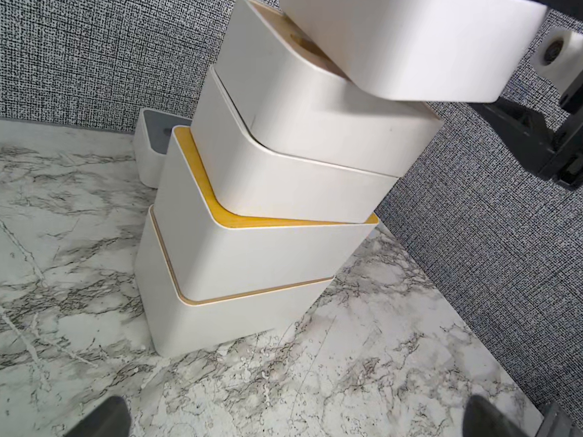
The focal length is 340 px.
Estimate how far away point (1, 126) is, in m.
0.463
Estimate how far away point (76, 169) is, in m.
0.474
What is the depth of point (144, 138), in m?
0.505
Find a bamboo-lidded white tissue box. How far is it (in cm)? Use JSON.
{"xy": [306, 113], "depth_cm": 22.3}
